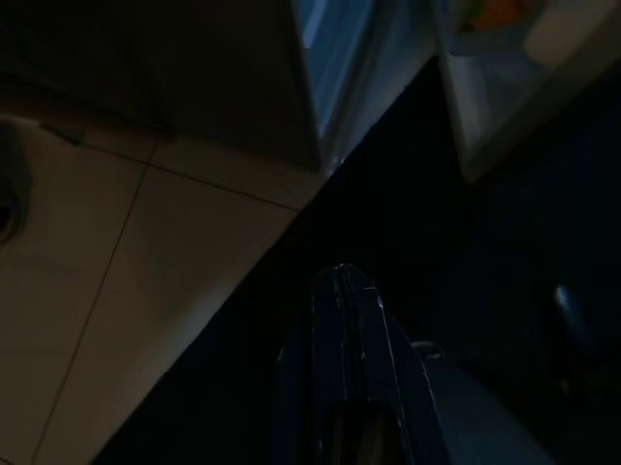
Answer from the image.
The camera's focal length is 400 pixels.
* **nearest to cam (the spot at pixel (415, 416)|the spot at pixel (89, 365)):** the spot at pixel (415, 416)
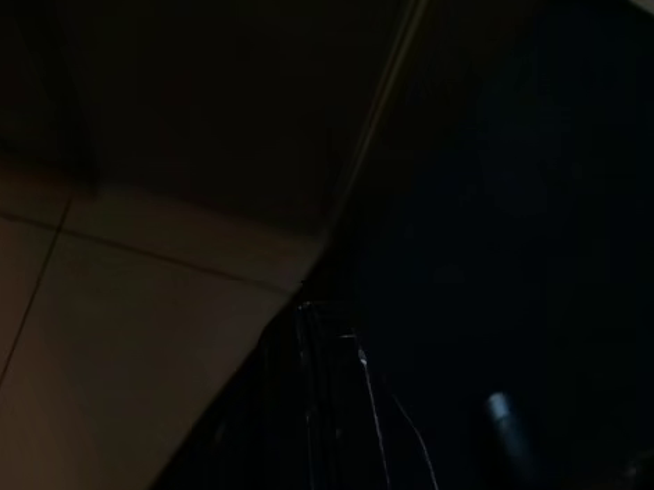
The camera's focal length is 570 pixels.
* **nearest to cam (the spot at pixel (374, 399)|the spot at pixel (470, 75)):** the spot at pixel (374, 399)
